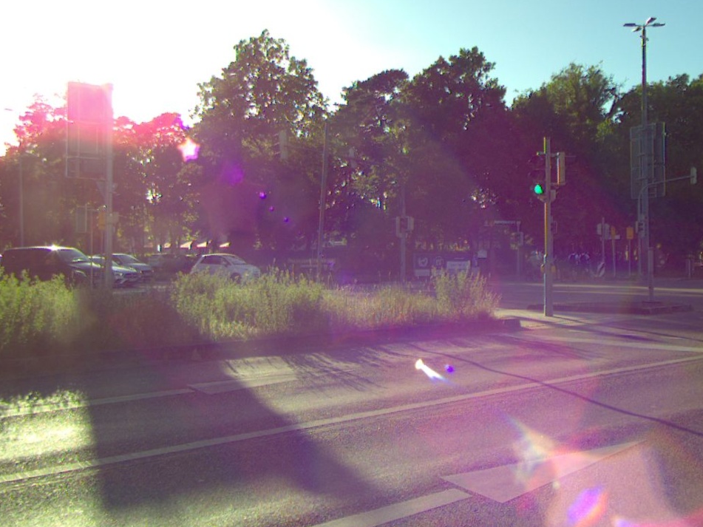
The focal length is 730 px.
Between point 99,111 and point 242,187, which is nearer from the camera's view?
point 99,111

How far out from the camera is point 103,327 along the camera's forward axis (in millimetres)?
8807

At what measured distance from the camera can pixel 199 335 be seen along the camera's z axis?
937 centimetres

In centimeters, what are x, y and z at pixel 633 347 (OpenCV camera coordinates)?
(372, 107, 993)

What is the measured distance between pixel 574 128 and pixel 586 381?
54004 mm

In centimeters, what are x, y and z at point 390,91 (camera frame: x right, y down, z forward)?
(399, -1733, 7609)

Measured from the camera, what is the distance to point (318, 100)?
59.2m

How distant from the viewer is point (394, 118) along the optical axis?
63325 mm

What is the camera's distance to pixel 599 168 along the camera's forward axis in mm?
59636

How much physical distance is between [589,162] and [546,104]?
218 inches

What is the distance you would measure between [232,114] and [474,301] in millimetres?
46491

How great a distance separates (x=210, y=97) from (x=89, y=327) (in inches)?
1964

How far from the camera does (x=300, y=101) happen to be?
55.6 metres

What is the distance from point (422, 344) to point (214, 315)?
297 centimetres

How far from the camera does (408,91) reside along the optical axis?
64667 mm

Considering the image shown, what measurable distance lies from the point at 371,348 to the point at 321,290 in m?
2.80

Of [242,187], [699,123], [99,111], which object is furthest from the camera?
[699,123]

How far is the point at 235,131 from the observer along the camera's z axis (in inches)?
2327

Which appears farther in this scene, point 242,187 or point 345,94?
point 345,94

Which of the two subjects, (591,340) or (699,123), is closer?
(591,340)

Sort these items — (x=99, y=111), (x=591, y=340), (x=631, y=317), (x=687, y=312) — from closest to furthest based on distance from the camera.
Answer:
1. (x=591, y=340)
2. (x=631, y=317)
3. (x=687, y=312)
4. (x=99, y=111)

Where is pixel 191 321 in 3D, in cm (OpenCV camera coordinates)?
(-219, 76, 978)

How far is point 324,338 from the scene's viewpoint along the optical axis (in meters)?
10.3
